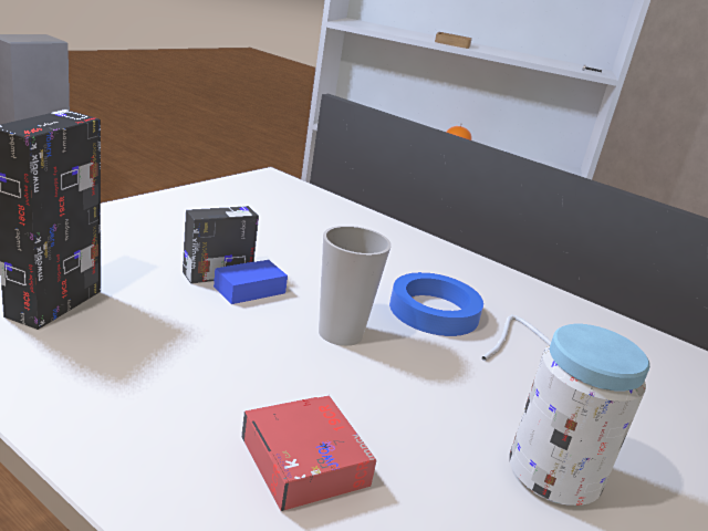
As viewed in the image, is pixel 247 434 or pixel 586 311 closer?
pixel 247 434

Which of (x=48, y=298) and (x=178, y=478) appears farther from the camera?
(x=48, y=298)

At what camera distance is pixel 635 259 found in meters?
0.96

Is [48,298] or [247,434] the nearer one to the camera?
[247,434]

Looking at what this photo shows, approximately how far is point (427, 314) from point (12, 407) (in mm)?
407

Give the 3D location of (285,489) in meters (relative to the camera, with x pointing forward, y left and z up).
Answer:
(0.472, 0.048, -0.157)

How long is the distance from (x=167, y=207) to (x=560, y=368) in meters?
0.62

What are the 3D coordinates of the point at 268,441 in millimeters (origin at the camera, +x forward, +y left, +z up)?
(503, 64, -132)

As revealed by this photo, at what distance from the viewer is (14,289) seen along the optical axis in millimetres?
619

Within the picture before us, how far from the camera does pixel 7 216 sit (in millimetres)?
589

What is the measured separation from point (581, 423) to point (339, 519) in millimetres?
190

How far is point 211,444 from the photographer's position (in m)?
0.53

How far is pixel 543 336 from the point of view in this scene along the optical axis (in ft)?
2.51

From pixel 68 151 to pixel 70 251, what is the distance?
3.92 inches

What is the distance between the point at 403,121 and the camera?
3.708ft

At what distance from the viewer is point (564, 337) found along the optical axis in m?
0.51

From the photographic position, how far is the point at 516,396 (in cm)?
65.8
